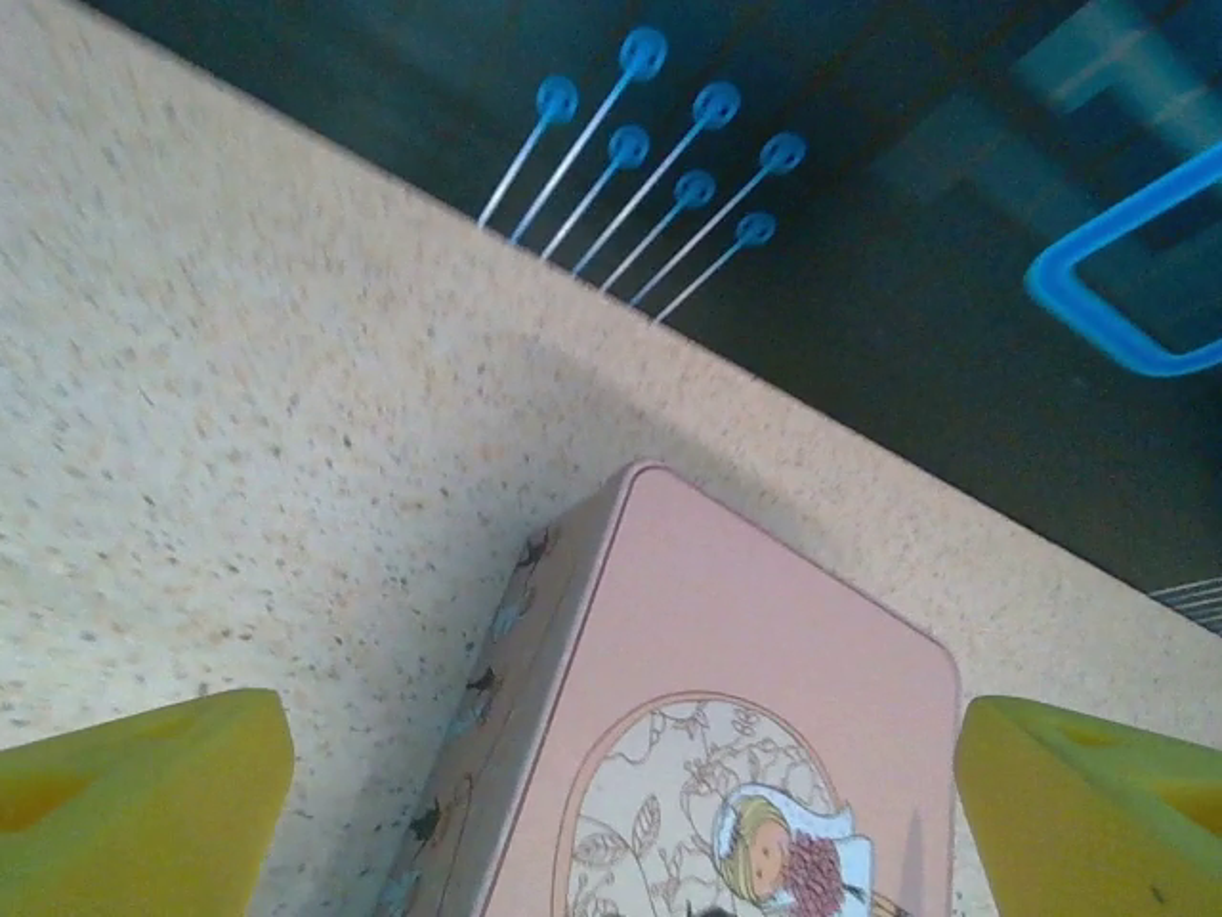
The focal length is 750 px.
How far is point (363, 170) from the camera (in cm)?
35.7
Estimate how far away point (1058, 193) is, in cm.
31.9
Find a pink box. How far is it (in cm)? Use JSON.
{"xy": [697, 730], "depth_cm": 23.9}
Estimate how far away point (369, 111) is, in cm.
33.7
